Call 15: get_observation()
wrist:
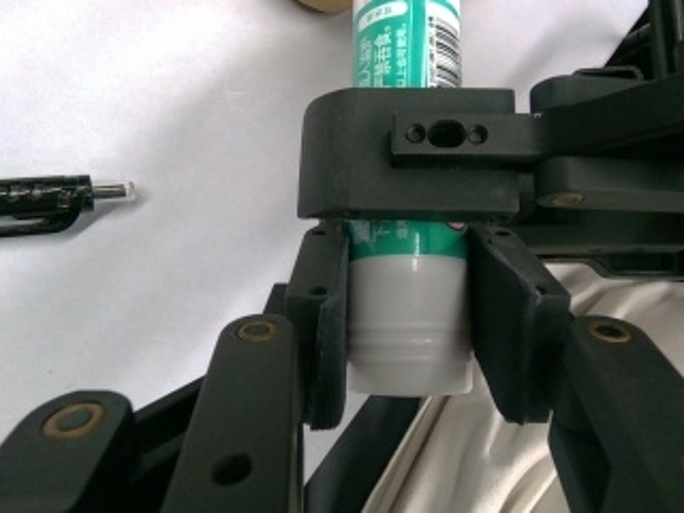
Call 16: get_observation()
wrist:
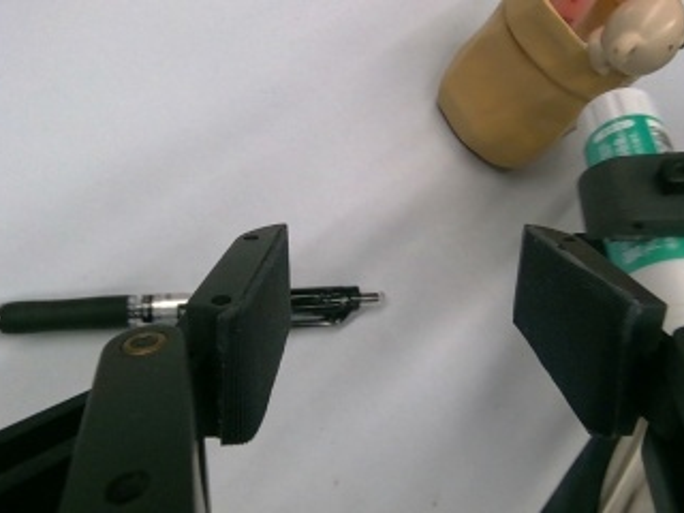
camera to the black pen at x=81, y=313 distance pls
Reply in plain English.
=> The estimated depth of the black pen at x=81, y=313 from the camera is 165 millimeters.
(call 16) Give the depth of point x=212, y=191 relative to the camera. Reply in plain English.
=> Point x=212, y=191 sits 197 millimeters from the camera.
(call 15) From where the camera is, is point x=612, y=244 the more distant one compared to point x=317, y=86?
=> No.
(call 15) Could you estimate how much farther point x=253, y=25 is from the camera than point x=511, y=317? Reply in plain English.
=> Along the viewing axis, point x=253, y=25 lies beyond point x=511, y=317 by 95 millimeters.
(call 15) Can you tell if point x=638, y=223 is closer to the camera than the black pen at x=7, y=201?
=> Yes.
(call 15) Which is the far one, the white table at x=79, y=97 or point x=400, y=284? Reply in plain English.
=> Measured from the camera, the farther of the white table at x=79, y=97 and point x=400, y=284 is the white table at x=79, y=97.
